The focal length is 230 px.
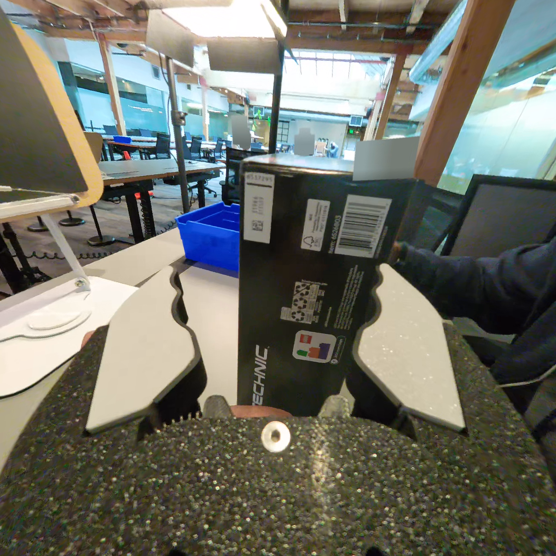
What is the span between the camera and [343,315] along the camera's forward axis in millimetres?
156

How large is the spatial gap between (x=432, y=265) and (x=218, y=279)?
0.421 m

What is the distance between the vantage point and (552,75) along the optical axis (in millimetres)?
2379

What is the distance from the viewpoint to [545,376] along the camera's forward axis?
0.951 feet

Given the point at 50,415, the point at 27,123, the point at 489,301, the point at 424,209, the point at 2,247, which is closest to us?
the point at 50,415

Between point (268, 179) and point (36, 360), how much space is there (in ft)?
1.227

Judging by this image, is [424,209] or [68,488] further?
[424,209]

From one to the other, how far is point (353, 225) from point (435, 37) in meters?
5.363

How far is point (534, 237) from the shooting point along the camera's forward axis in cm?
66.7

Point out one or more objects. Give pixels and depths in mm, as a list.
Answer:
- dark screen (39, 126): 334 mm
- grey table (207, 316): 403 mm
- tall black cardboard box (300, 240): 134 mm
- blue plastic bin (210, 234): 511 mm

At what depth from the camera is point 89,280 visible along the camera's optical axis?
0.448 m

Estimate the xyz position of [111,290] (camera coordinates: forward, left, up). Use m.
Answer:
(0.429, 0.306, -0.024)

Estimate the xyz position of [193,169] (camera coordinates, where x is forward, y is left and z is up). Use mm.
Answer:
(2455, 895, 1145)

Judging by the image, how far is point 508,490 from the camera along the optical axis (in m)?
0.045

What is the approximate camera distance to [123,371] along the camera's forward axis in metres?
0.067

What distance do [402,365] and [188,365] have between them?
0.063m

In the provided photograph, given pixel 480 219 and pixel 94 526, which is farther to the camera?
pixel 480 219

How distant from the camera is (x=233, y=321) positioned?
40.0 centimetres
